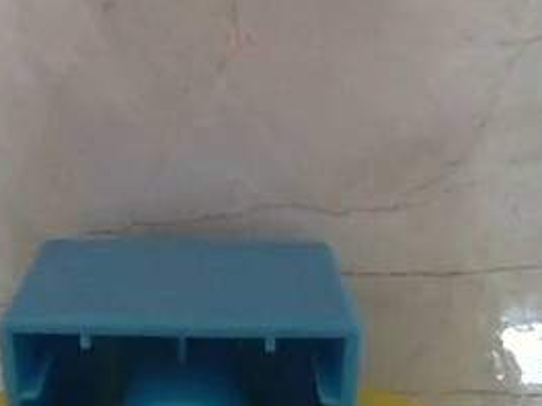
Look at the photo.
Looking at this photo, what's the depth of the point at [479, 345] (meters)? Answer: Approx. 0.099 meters.
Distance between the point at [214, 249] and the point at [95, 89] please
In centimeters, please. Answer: Approx. 2.2 centimeters.
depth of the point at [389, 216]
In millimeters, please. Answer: Approx. 93 millimeters.
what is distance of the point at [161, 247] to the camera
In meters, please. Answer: Approx. 0.086 meters.
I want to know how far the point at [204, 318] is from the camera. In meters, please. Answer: Approx. 0.071 meters.
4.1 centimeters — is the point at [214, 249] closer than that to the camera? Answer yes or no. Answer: No.
